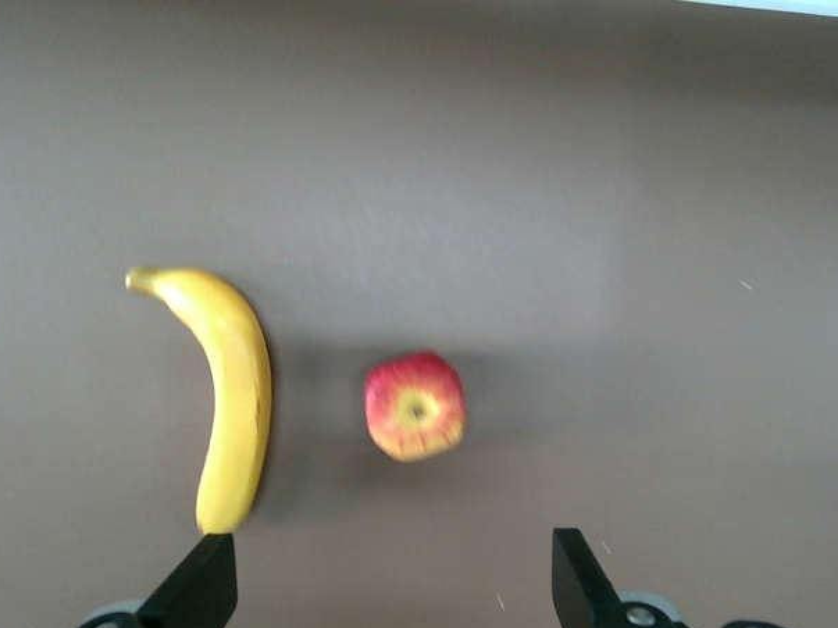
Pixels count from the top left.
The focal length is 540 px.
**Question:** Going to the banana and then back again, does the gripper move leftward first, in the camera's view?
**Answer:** Yes

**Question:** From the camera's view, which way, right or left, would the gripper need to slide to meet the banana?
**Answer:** Left

